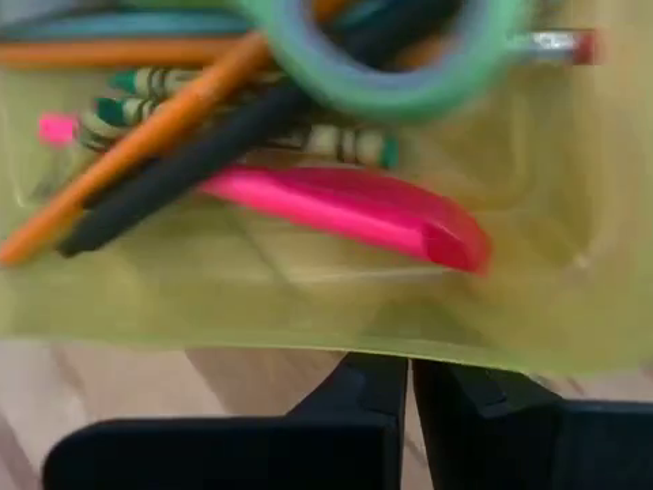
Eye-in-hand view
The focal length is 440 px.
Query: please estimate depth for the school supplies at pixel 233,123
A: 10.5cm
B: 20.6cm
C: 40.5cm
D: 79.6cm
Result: A
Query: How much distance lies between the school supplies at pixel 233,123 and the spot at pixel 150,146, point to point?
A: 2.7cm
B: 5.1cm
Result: A
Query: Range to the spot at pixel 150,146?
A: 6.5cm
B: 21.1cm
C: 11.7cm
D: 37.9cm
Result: C
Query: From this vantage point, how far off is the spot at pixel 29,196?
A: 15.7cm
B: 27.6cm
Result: A
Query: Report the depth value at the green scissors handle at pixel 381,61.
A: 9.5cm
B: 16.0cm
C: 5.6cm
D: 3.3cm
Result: A
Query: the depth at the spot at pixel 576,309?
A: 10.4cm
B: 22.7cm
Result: A
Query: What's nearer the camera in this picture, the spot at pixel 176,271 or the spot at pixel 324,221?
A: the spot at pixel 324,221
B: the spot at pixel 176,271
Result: A
